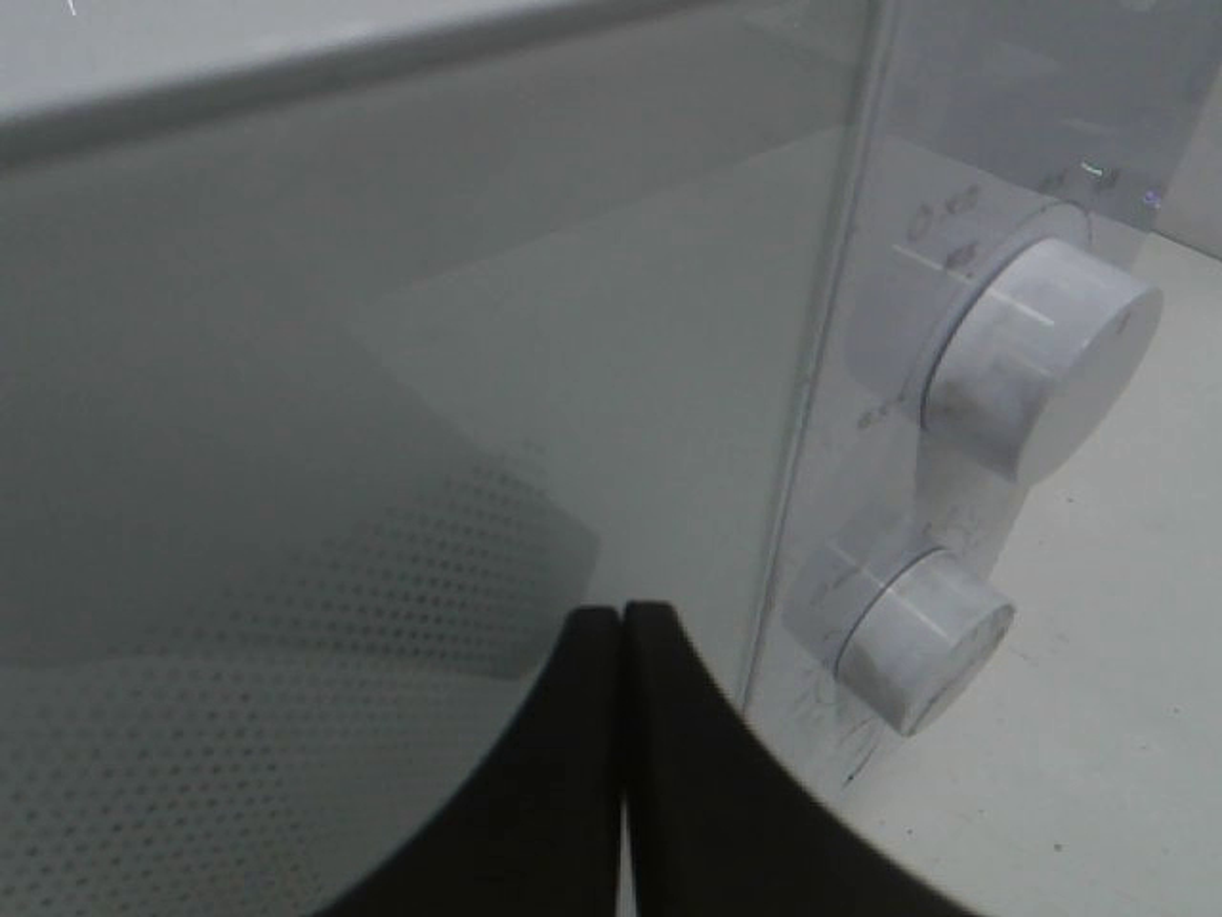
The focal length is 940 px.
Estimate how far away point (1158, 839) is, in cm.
31.1
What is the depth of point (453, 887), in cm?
6.5
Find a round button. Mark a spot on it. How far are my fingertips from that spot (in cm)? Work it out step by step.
Where the fingertips would meet: pixel (606, 664), depth ~ 12.1 cm
Round button: pixel (1045, 352), depth ~ 16.4 cm
Forward = object depth - fingertip depth = 16.4 - 12.1 = 4.3 cm
Right of the fingertips ~ 7.6 cm
Down from the fingertips ~ -4.3 cm
Straight-line distance = sqrt(forward**2 + right**2 + down**2) = sqrt(4.3**2 + 7.6**2 + (-4.3)**2) = 9.7 cm
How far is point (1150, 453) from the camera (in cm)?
45.3
